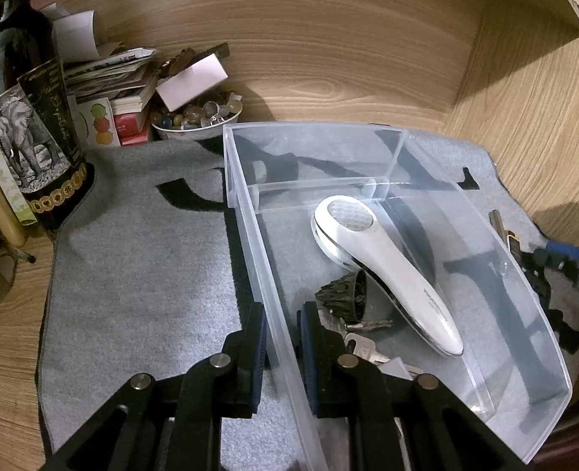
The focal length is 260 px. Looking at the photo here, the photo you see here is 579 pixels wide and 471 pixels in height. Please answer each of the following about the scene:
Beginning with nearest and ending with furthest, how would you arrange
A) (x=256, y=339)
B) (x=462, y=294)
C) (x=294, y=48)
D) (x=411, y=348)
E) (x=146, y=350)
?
(x=256, y=339)
(x=146, y=350)
(x=411, y=348)
(x=462, y=294)
(x=294, y=48)

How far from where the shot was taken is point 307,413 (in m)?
0.068

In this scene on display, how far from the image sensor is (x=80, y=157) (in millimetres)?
160

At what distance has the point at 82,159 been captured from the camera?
164mm

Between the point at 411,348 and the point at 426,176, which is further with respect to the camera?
the point at 426,176

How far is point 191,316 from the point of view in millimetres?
153

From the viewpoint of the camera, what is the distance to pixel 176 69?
19.7cm

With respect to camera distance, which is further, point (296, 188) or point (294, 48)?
point (294, 48)

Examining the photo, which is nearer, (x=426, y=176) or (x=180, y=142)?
(x=426, y=176)

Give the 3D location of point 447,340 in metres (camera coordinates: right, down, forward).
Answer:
(0.106, 0.069, 0.141)

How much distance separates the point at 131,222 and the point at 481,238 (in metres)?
0.271

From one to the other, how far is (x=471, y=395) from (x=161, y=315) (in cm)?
23.1

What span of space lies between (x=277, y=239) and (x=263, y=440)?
0.469 ft

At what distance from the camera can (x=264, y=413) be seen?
0.121 metres

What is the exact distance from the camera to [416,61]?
324 millimetres

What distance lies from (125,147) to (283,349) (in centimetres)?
24.1

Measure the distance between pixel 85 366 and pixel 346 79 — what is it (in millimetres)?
444

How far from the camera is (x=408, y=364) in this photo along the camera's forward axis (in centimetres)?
14.9

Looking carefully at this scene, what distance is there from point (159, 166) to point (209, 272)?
0.423ft

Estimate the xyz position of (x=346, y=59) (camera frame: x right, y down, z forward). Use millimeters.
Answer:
(83, -254, 312)

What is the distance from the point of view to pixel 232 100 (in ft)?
0.873

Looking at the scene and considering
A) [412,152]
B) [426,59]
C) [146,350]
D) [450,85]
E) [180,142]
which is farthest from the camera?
[450,85]

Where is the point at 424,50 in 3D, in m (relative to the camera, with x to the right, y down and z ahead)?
(0.224, -0.307, 0.309)
